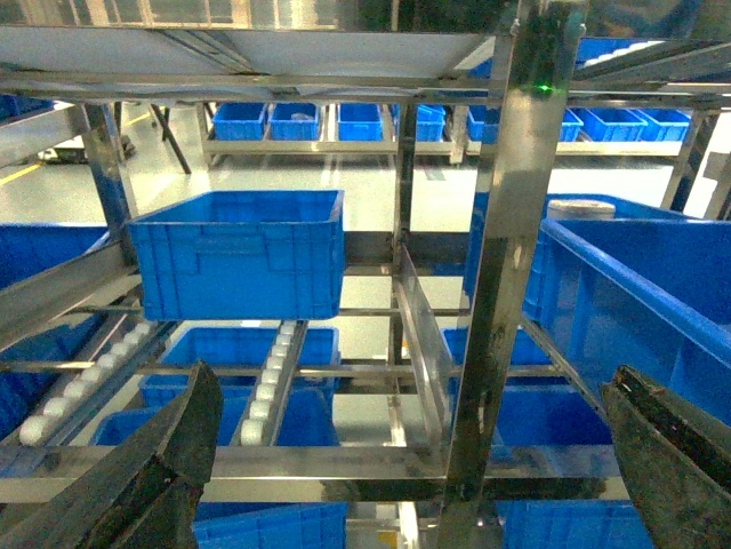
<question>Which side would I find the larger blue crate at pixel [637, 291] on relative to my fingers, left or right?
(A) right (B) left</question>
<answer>(A)</answer>
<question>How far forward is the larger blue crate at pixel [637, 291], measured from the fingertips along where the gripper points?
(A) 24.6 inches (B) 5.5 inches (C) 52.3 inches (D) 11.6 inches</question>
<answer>(D)</answer>
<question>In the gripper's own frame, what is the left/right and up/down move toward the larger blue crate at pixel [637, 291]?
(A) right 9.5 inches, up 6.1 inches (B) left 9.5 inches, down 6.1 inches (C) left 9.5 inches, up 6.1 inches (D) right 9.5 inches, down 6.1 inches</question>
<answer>(D)</answer>
